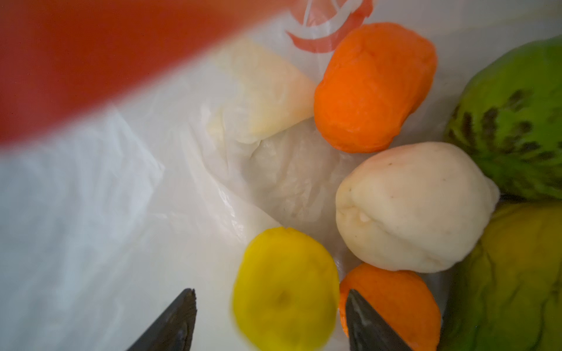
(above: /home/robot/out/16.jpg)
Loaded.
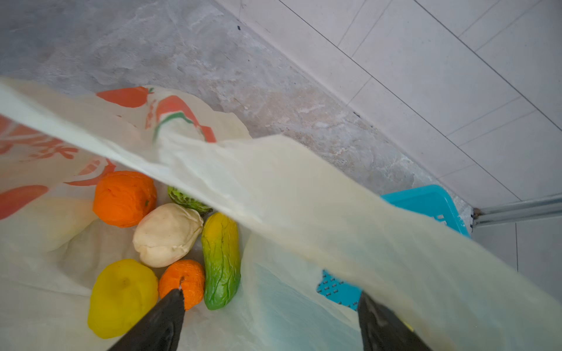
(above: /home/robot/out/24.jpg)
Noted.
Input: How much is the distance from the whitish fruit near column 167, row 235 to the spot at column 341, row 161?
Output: 361 millimeters
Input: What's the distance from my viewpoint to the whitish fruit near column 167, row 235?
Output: 233 millimeters
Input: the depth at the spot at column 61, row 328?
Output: 227 millimeters
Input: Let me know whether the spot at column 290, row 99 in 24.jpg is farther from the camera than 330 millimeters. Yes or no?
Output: yes
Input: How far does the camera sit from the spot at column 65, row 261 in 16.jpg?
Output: 238 millimeters
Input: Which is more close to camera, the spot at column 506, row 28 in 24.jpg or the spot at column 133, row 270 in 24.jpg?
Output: the spot at column 133, row 270 in 24.jpg
